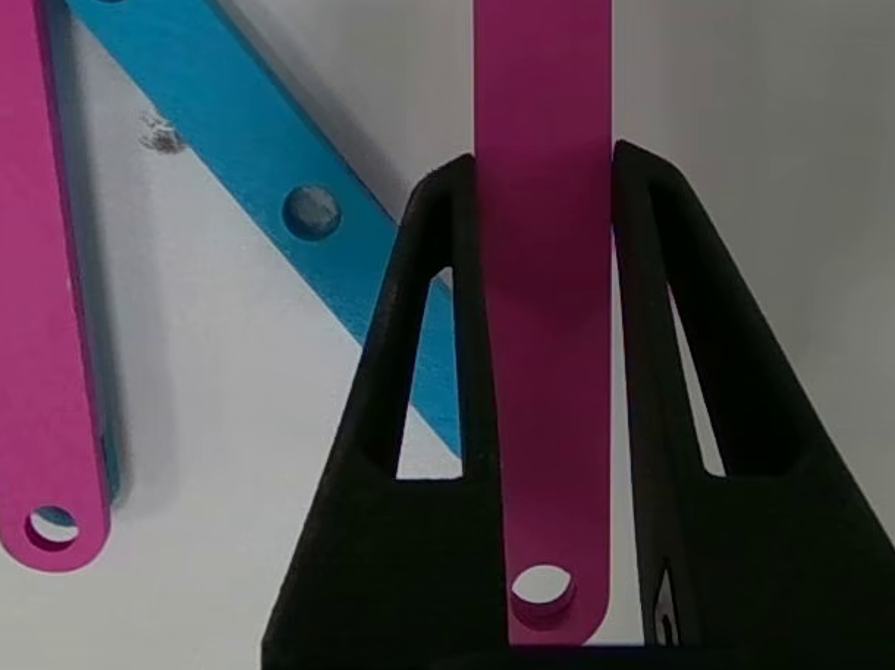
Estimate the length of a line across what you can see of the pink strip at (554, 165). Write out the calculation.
Real size: about 1.8 cm
Edges: (477, 165), (609, 165)
Size in pixels = 609 - 477 = 132 px
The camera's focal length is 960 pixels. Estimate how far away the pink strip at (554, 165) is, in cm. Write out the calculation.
Distance = focal length * real size / size in pixels = 960 * 1.8 / 132 = 13.1 cm
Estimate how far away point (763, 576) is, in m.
0.079
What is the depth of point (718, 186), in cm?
16.9
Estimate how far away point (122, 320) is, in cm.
17.4
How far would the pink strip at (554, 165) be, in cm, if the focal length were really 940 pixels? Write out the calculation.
Distance = focal length * real size / size in pixels = 940 * 1.8 / 132 = 12.8 cm
